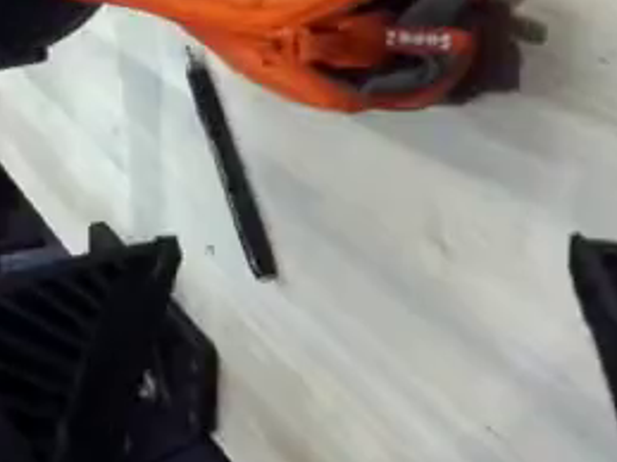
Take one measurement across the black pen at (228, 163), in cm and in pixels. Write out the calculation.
Real size ≈ 14.1 cm
Edges: (190, 48), (266, 276)
Size in pixels = √((266 − 190)² + (276 − 48)²) = 240 px
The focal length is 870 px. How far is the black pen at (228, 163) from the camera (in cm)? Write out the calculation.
Depth = focal length × real size / size in pixels = 870 × 14.1 / 240 = 51.1 cm
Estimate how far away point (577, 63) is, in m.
0.29
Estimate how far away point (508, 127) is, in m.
0.32
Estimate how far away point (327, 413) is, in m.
0.45
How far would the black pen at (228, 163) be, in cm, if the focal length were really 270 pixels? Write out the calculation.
Depth = focal length × real size / size in pixels = 270 × 14.1 / 240 = 15.9 cm
